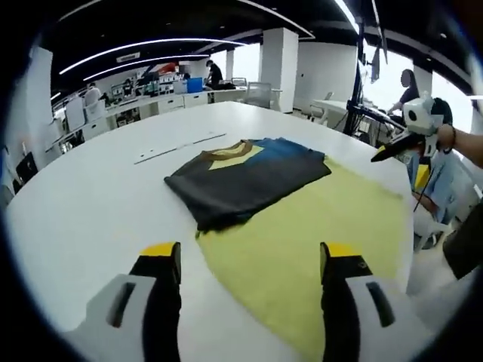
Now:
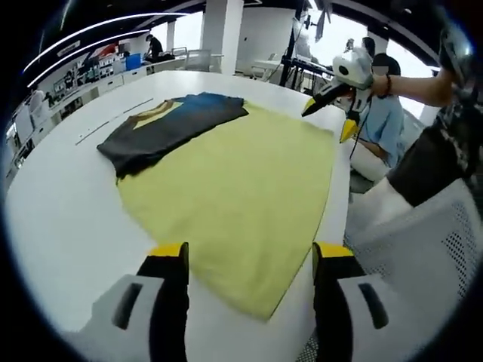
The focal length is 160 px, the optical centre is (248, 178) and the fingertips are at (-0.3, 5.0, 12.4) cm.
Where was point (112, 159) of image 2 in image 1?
[188, 203]
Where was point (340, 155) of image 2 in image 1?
[410, 223]
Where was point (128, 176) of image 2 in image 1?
[213, 233]
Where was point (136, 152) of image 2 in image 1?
[222, 205]
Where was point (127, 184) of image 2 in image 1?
[211, 241]
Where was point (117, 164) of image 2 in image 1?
[198, 215]
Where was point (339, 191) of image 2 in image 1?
[405, 257]
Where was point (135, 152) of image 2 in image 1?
[219, 205]
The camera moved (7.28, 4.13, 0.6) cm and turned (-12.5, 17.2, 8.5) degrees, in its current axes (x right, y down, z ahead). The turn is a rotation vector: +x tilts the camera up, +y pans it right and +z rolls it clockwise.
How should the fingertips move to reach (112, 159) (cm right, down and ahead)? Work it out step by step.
In image 1: (188, 203)
Lens distortion: too large to triangulate
Estimated depth ≈ 19.2 cm
Right of the camera ≈ -22.6 cm
Down from the camera ≈ -3.2 cm
From the fingertips = (right, down, depth) - fingertips = (-22.6, -3.2, 19.2) - (-0.3, 5.0, 12.4) = (-22.3, -8.2, 6.8) cm
Between the fingers? no
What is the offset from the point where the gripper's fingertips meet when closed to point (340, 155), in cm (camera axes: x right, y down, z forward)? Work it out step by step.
In image 1: (410, 223)
Lens distortion: too large to triangulate
Estimated depth ≈ 27.8 cm
Right of the camera ≈ 18.3 cm
Down from the camera ≈ -4.6 cm
From the fingertips = (right, down, depth) - fingertips = (18.3, -4.6, 27.8) - (-0.3, 5.0, 12.4) = (18.6, -9.6, 15.4) cm
Between the fingers? no
